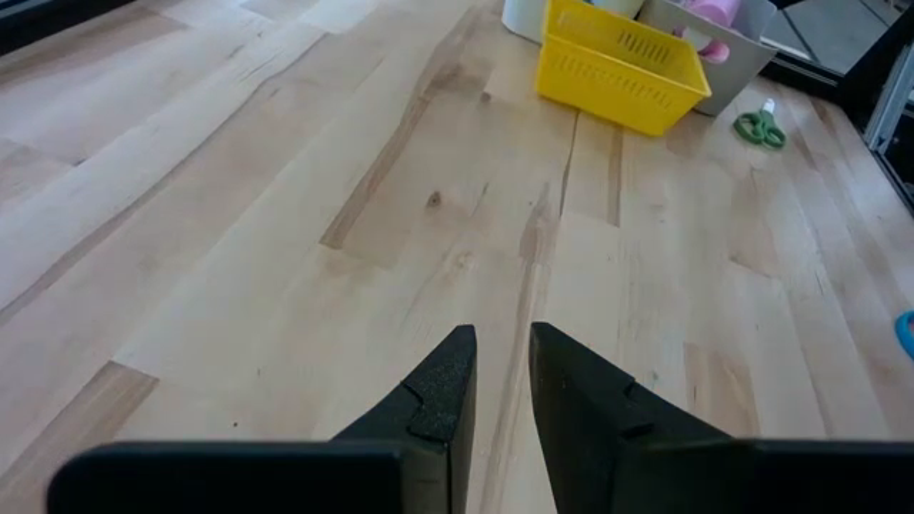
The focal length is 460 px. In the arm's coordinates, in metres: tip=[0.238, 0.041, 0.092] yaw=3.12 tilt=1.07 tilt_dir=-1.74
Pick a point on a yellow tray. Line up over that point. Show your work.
Yellow tray: at (620, 70)
Spot straight below the gripper: (421, 474)
Offset right in the picture ≈ 0.141 m
Offset up in the picture ≈ 0.311 m
Picture right, in the arm's axes = (cos(yaw), sin(yaw)) = (cos(3.12), sin(3.12)) = (-1.000, 0.022)
Picture up, in the arm's axes = (-sin(yaw), cos(yaw)) = (-0.022, -1.000)
Move = offset right × picture right + offset up × picture up = 0.141 × (-1.000, 0.022) + 0.311 × (-0.022, -1.000) = (-0.148, -0.308) m
New position = tip + move = (0.238, 0.041) + (-0.148, -0.308) = (0.090, -0.267) m
Distance to move = √((-0.148)² + (-0.308)²) = 0.342 m
Lined up already (within 0.02 m)? 0.342 ≥ 0.02, so no
